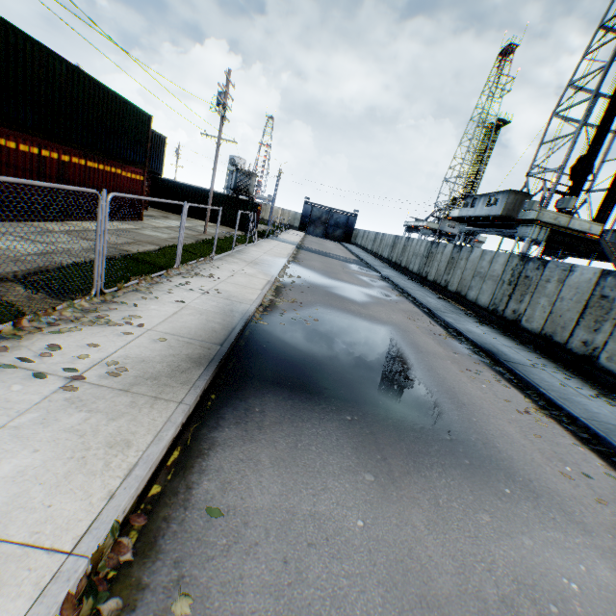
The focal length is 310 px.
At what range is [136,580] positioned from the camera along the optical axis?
7.45ft

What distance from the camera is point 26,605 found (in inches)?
73.4

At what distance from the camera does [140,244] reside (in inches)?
493

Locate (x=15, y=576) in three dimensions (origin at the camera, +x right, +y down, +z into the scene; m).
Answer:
(-1.88, 1.72, 1.98)

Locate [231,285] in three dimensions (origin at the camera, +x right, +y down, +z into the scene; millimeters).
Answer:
(-2496, -738, 10047)

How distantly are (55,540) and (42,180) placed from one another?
14.3 meters

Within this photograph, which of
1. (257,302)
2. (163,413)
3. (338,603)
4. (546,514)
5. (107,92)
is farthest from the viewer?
(107,92)

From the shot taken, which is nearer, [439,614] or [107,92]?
[439,614]

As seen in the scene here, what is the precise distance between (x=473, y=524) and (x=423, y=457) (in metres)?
0.99

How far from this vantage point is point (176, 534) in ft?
8.67

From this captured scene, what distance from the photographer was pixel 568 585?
309 centimetres

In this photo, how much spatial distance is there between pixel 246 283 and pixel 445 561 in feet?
30.1

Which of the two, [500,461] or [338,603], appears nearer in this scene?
[338,603]

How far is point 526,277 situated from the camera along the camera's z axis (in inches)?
528

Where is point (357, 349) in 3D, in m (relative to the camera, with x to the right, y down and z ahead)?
(1.27, 1.07, 7.88)

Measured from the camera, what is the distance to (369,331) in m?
9.62

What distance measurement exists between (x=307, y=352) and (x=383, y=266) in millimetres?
27069

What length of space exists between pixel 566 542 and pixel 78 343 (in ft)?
22.9

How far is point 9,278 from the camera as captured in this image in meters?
6.66

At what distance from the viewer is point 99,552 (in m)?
2.28

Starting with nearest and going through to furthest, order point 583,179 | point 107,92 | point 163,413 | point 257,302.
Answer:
point 163,413
point 257,302
point 107,92
point 583,179

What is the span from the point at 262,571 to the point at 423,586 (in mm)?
1444

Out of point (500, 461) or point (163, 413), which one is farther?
point (500, 461)
